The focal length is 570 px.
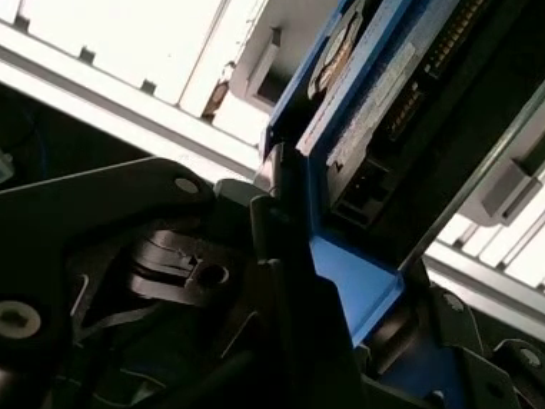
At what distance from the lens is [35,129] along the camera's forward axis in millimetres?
1267

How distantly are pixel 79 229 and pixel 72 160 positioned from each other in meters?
1.285

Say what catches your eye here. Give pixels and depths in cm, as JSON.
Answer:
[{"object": "disk", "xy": [399, 76], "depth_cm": 12.6}]

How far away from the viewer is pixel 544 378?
11.0cm

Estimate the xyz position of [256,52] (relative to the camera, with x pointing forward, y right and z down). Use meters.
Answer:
(0.335, -0.009, -0.088)

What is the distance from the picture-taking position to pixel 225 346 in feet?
0.330

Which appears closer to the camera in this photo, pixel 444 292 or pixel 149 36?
pixel 444 292

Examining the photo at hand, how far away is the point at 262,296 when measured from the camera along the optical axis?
0.311ft

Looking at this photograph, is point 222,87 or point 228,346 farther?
point 222,87

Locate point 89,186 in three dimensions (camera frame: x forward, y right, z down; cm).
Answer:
(9.9, -3.1, -0.3)

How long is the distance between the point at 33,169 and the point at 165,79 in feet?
3.488

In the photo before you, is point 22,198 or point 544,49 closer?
point 22,198

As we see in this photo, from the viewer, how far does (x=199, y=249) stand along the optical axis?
0.109 m

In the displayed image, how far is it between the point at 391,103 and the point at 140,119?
10.65 inches

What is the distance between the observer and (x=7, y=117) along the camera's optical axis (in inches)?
49.47

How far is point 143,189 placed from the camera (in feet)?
0.346

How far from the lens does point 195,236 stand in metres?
0.110

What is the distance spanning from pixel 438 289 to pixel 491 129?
1.48 inches
